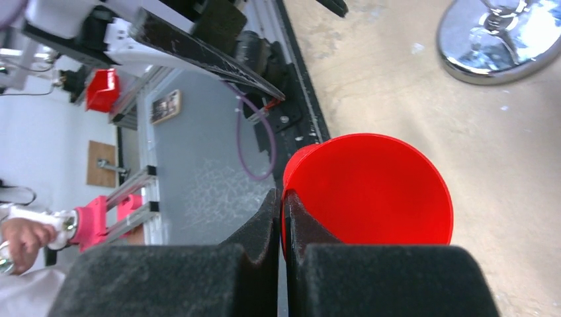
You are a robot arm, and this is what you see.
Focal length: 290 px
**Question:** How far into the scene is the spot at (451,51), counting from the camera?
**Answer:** 38.5 cm

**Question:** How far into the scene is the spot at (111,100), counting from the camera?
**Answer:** 118.2 cm

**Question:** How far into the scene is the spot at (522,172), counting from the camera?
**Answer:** 33.2 cm

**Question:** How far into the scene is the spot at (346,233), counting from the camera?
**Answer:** 16.1 cm

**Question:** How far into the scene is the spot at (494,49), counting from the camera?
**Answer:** 35.4 cm

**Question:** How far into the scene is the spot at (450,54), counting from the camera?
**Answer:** 38.5 cm

